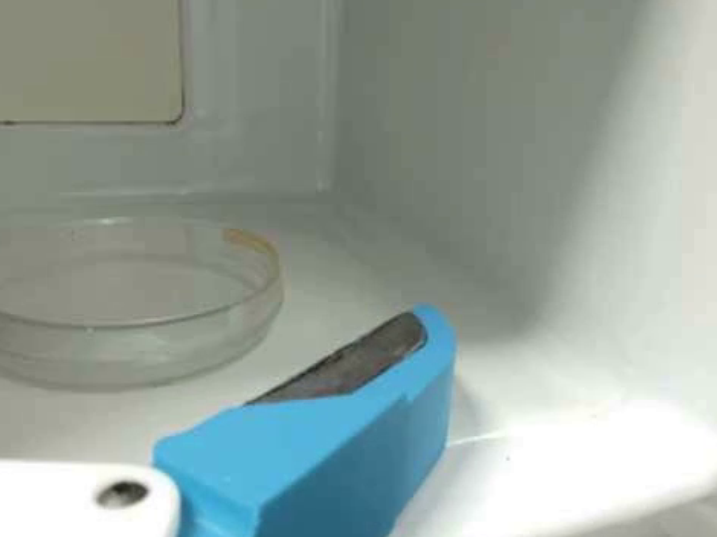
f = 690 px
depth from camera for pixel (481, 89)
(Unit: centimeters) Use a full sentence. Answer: The distance between the lens and pixel (481, 89) is 23.8 centimeters.
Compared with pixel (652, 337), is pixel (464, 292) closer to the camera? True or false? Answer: false
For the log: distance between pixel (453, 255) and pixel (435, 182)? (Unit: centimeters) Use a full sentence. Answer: The distance from pixel (453, 255) to pixel (435, 182) is 3.2 centimeters.
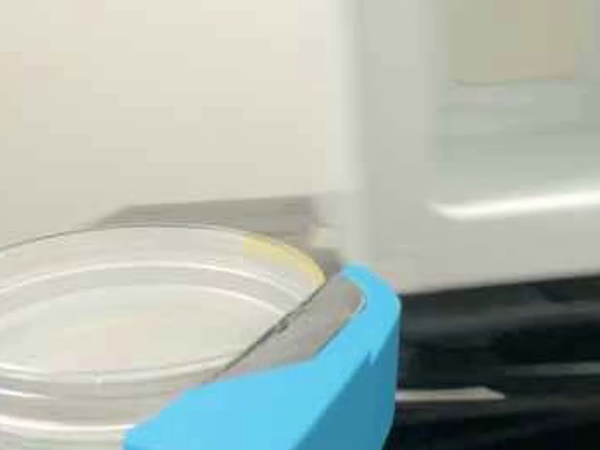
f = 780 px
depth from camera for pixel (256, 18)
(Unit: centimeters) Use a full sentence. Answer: The distance between the lens and pixel (256, 18) is 101.4 centimeters.
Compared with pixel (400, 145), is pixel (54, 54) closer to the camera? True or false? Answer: false
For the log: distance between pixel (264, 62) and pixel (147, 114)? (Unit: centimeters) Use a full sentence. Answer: The distance from pixel (264, 62) to pixel (147, 114) is 17.7 centimeters.
